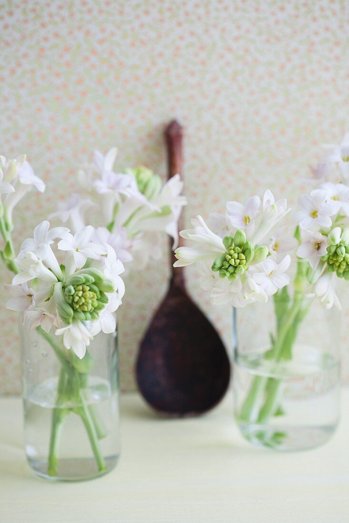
direct distance the white flower at pixel (x=163, y=206)–the cluster of green buds at pixel (x=82, y=295): 152 millimeters
the clear glass tumbler at pixel (x=286, y=370)–point (x=32, y=308) distance: 225 millimeters
depth of the white flower at pixel (x=163, y=206): 673 millimeters
lens-to-bouquet of white flowers at pixel (x=125, y=208) distance: 657 millimeters
more distant of the cluster of green buds at pixel (x=82, y=295) / the clear glass tumbler at pixel (x=286, y=370): the clear glass tumbler
camera-to-green stem in water at pixel (x=276, y=355) distance: 672 millimeters
point (x=321, y=379) distance to camera: 686 millimeters
range to point (x=10, y=379): 778 millimeters
